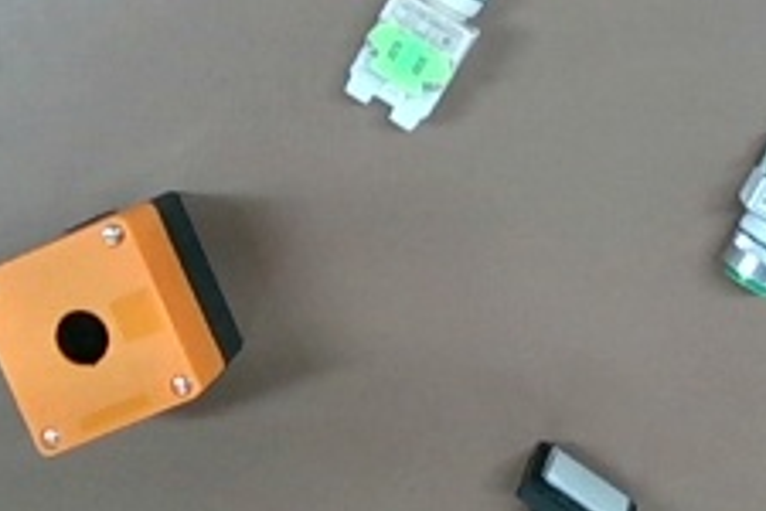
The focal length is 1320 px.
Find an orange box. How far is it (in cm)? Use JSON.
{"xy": [110, 325], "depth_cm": 50.5}
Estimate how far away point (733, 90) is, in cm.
54.8
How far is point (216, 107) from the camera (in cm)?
56.1
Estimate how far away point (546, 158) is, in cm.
55.5
